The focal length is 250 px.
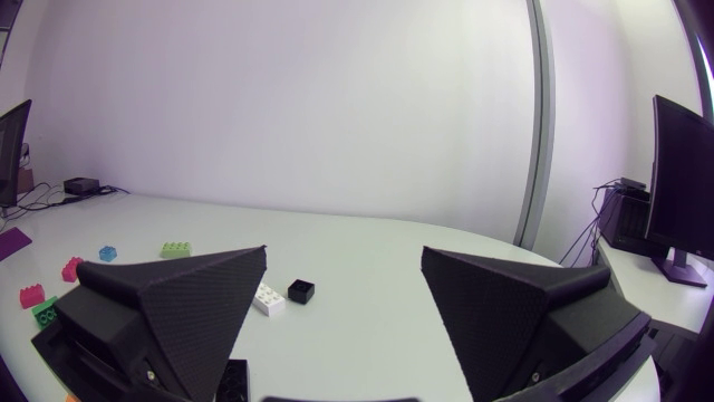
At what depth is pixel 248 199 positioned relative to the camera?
798 mm

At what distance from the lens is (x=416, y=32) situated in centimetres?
69.3

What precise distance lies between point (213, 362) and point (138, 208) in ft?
2.88

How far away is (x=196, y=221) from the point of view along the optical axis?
0.62 meters

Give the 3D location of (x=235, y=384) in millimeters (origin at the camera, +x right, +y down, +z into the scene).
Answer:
(-106, 186, 170)

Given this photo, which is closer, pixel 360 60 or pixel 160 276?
pixel 160 276

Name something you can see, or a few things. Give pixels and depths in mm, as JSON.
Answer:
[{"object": "small black brick", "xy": [300, 293], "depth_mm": 348}]

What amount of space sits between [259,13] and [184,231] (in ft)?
2.33

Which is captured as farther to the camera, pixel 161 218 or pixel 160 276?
pixel 161 218

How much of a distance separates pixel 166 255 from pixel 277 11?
0.77 metres

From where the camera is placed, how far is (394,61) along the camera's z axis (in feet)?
2.35

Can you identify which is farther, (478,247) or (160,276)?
(478,247)

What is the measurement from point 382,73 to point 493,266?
0.76 meters

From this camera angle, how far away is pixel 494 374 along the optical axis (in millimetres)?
51

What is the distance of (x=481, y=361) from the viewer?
0.06 m

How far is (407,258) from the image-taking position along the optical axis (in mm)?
533

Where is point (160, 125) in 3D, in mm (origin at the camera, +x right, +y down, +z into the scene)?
(-692, -231, 731)

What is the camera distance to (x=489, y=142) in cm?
77.4
